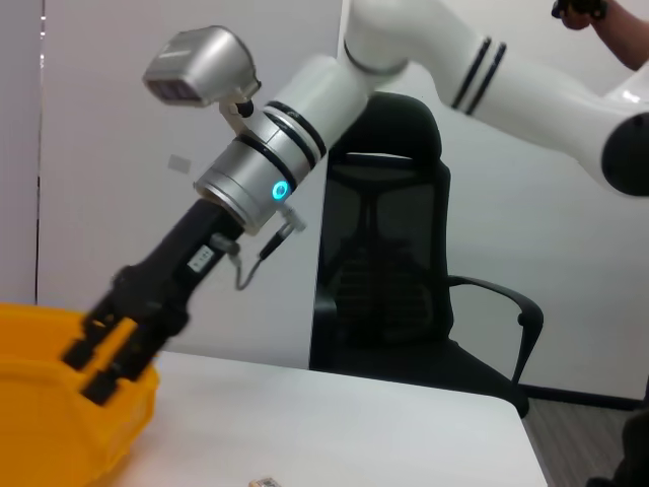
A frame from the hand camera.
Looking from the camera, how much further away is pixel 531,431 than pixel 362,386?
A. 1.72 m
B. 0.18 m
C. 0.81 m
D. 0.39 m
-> A
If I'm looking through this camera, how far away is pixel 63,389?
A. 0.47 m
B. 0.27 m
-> A
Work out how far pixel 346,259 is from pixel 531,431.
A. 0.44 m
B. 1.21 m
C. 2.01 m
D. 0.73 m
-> B
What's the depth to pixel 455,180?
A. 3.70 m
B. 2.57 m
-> B
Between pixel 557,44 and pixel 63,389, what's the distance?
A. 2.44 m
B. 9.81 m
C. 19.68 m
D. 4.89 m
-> A
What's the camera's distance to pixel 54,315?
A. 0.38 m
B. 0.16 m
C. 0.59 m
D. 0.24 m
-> C
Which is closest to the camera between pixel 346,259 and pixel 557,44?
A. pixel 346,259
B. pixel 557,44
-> A
